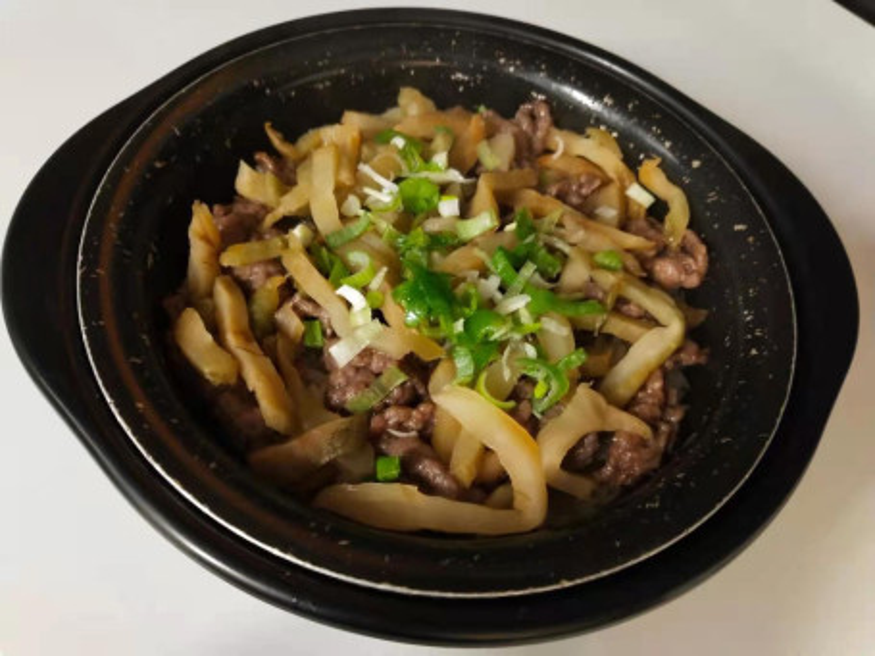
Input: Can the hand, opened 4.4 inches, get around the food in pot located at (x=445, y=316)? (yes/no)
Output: No
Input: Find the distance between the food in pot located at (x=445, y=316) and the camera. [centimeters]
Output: ~37.3 centimeters
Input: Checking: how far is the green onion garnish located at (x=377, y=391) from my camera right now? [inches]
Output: ~14.6 inches
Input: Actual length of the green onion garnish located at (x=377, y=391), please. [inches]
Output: ~0.7 inches
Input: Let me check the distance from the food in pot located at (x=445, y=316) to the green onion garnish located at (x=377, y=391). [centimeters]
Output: ~2.9 centimeters
